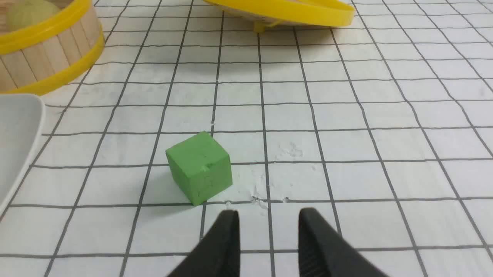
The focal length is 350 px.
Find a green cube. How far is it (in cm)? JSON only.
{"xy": [199, 167], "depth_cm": 24.1}
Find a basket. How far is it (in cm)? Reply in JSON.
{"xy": [50, 54], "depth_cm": 34.7}
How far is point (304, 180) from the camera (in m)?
0.277
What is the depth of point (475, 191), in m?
0.268
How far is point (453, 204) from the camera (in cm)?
26.0
